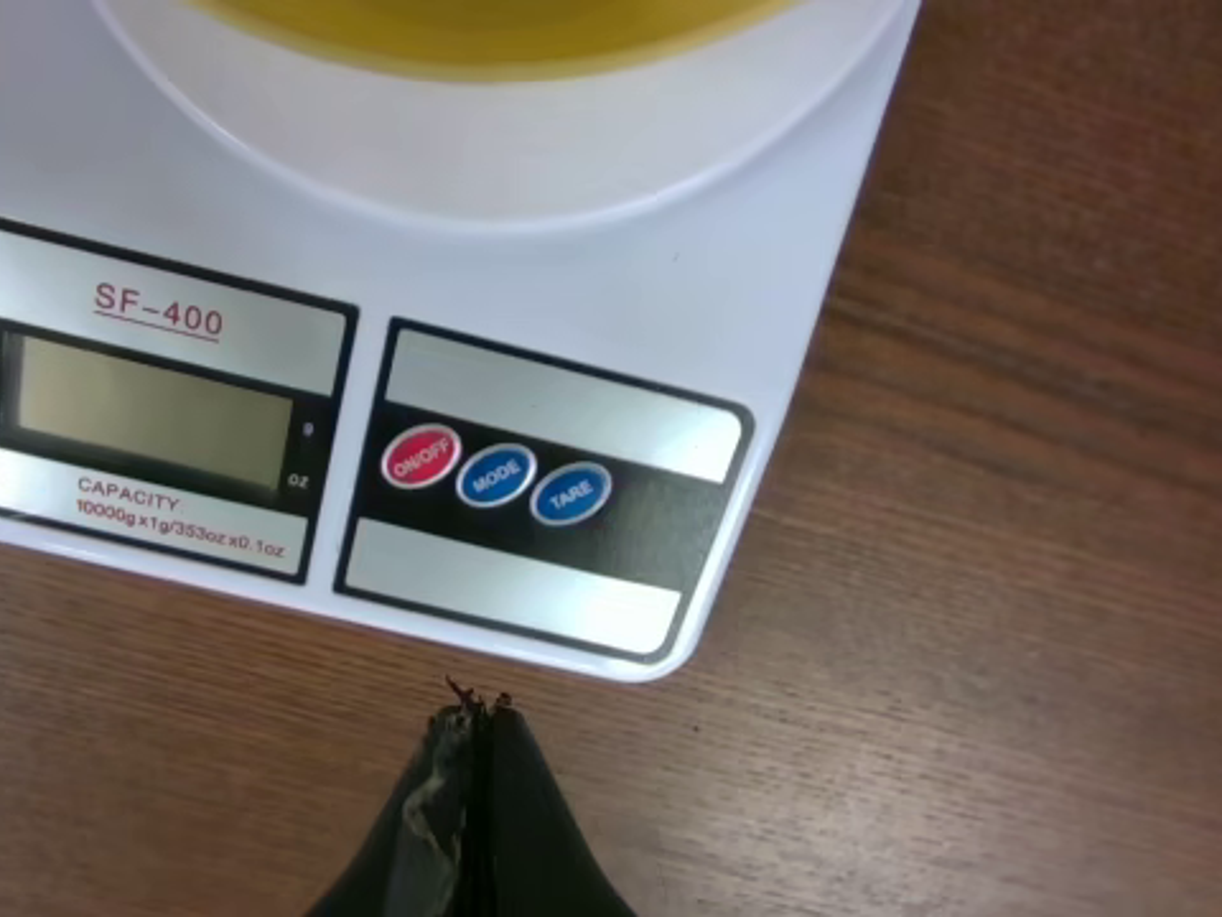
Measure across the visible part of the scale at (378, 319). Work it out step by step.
Real size ≈ 10.1 cm
Edges: (426, 82), (426, 638)
Apparent size = 638 - 82 = 556 px
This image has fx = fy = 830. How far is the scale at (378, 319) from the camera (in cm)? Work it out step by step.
Depth = focal length × real size / apparent size = 830 × 10.1 / 556 = 15.1 cm
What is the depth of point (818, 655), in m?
0.185
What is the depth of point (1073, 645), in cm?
18.6
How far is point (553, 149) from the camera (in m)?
0.127
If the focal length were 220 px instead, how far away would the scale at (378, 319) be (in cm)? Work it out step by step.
Depth = focal length × real size / apparent size = 220 × 10.1 / 556 = 4.0 cm
